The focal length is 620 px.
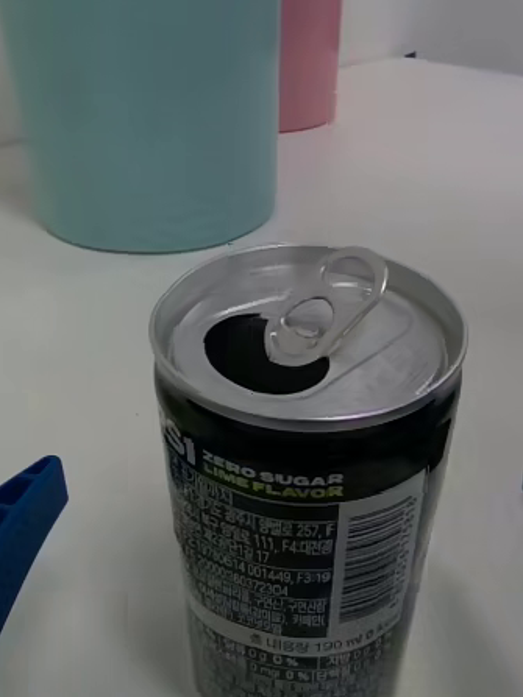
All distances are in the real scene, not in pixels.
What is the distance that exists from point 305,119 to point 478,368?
362 mm

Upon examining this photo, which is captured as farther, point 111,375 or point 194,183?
point 194,183

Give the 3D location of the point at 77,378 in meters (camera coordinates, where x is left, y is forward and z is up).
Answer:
(0.075, 0.259, -0.012)

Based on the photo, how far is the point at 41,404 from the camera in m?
0.247

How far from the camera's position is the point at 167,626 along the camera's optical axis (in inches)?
6.67

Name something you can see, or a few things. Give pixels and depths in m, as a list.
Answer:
- can [308, 502]: 0.093 m

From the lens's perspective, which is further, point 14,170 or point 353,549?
point 14,170

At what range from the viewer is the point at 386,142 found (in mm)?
519

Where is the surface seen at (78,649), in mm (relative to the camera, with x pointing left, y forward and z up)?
(46, 166, -76)

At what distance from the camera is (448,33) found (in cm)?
93.3

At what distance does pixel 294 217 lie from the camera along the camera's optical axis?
0.388 meters

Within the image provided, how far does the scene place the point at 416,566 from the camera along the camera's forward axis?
116 mm

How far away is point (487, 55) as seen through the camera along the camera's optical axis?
1.054m

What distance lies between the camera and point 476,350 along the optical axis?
0.265m

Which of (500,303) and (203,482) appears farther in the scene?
(500,303)

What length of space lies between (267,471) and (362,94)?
649 mm

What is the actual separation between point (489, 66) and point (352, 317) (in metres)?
1.176
